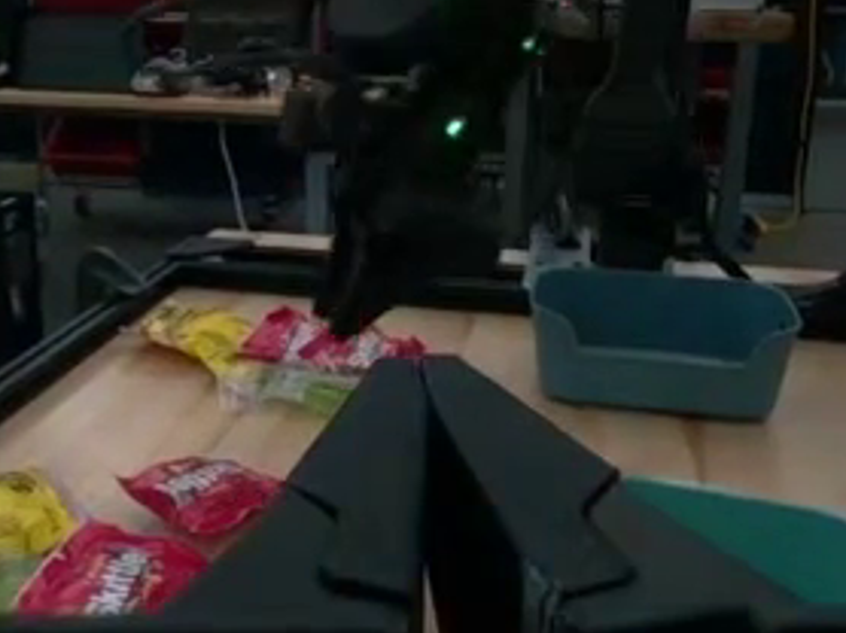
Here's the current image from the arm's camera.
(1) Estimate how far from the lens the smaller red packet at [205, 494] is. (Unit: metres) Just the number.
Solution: 0.458
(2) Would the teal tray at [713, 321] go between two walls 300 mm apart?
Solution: Yes
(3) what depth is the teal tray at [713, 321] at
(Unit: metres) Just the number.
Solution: 0.641
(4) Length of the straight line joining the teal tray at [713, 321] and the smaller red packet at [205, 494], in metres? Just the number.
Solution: 0.366
